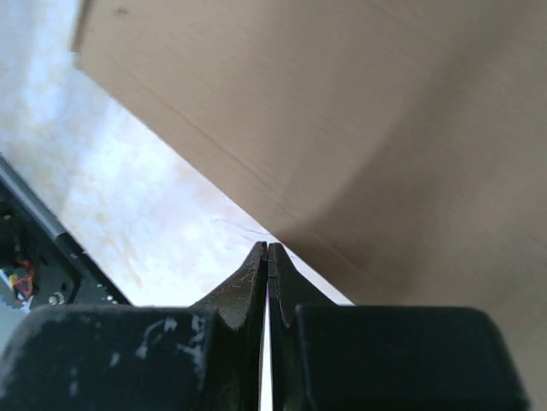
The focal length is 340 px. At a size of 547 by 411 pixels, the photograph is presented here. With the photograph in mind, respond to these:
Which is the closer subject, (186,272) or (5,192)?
(186,272)

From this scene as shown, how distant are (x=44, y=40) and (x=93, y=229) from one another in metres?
0.161

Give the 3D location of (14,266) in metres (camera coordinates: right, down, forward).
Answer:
(-0.263, 0.059, 0.335)

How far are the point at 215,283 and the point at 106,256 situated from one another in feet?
0.390

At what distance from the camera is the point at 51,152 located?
0.300 meters

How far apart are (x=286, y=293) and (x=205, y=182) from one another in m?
0.153

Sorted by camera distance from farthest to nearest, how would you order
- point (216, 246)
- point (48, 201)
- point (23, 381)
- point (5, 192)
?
point (5, 192), point (48, 201), point (216, 246), point (23, 381)

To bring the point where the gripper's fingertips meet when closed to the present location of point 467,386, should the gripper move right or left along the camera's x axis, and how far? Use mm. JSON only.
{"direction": "right", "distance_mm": 21}

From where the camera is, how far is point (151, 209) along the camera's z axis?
0.258m

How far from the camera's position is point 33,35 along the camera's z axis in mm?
277

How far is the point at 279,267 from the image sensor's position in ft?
0.366

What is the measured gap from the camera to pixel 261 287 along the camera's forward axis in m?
0.094

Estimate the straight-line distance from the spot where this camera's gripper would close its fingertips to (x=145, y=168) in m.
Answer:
0.146

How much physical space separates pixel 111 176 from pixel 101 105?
0.055 m

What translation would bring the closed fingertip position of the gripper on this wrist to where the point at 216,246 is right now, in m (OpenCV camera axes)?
(-0.036, 0.007, 0.087)

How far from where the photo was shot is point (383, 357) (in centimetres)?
3.1

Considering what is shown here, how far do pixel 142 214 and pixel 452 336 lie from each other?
0.261 m

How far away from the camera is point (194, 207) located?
0.238m

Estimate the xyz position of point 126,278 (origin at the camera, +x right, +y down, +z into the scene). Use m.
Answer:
(-0.128, 0.061, 0.290)

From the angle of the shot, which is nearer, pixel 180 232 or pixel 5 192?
pixel 180 232

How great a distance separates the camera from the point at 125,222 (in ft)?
0.900

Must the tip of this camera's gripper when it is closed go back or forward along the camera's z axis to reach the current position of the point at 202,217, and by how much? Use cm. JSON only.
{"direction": "forward", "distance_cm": 8.8}

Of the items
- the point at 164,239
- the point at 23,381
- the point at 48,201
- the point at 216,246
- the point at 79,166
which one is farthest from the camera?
the point at 48,201

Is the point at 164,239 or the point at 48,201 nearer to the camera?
the point at 164,239

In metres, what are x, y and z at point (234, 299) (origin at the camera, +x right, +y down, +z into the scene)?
(-0.010, 0.023, 0.084)

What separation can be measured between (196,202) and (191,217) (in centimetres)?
1.3

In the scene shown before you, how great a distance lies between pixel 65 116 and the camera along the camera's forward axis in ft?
0.919
